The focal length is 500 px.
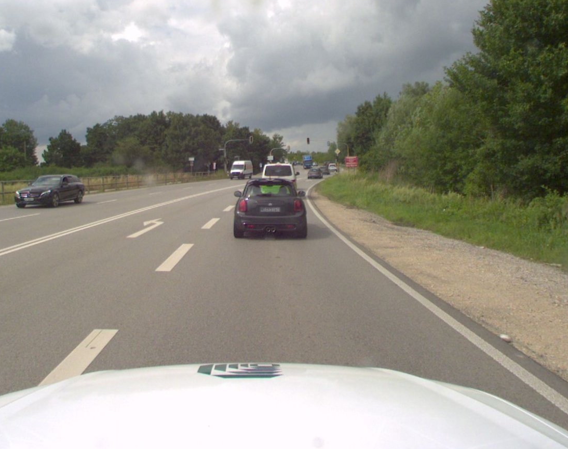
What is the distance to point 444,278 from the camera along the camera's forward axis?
8.03 meters

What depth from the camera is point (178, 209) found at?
2025 centimetres

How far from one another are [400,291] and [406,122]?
34810 millimetres

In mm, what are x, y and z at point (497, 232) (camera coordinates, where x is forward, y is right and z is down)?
(13176, 5175, 139)

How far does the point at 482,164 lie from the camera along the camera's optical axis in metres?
20.4

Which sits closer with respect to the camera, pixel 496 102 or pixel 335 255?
pixel 335 255

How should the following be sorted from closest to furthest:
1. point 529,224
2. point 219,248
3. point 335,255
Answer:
point 335,255
point 219,248
point 529,224

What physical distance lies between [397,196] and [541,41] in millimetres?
8212

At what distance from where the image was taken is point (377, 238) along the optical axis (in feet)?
41.2

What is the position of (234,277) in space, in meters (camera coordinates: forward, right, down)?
(7.47, -0.76, 0.75)

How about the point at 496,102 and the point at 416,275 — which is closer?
the point at 416,275

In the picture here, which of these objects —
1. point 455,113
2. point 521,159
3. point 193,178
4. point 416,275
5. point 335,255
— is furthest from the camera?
point 193,178

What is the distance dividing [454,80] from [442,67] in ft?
2.05

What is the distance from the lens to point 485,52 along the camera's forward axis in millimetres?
18180

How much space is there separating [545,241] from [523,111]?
20.4 ft

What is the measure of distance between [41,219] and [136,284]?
36.6ft

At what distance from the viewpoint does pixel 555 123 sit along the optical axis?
18.1 meters

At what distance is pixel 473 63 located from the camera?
728 inches

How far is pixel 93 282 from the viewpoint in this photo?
6983 mm

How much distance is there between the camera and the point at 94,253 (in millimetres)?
9445

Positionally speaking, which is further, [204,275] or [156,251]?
[156,251]

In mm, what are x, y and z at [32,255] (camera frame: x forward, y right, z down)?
(9153, -4782, 591)

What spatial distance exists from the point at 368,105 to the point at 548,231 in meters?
60.1
